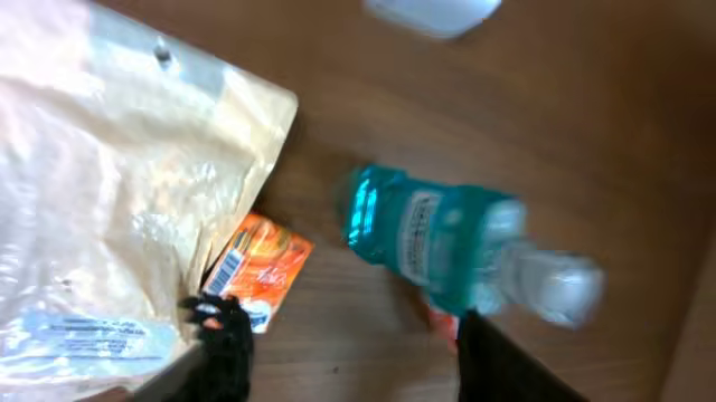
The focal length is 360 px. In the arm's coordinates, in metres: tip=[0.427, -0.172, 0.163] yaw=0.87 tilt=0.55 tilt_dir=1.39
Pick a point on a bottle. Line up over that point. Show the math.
Bottle: pixel (431, 229)
Spot straight below the gripper: (244, 215)
Gap right in the picture ≈ 0.086 m
Gap up in the picture ≈ -0.001 m
Picture right, in the arm's axes = (cos(yaw), sin(yaw)) = (cos(0.87), sin(0.87)) = (0.645, 0.764)
Picture up, in the arm's axes = (-sin(yaw), cos(yaw)) = (-0.764, 0.645)
Move = gap right * picture right + gap up * picture up = 0.086 * (0.645, 0.764) + (-0.001) * (-0.764, 0.645) = (0.056, 0.065) m
Target = tip + move = (0.427, -0.172) + (0.056, 0.065) = (0.483, -0.107) m
Length of the move = sqrt(0.056^2 + 0.065^2) = 0.086 m
Lined up to begin with (within 0.02 m)? 0.086 >= 0.02, so no
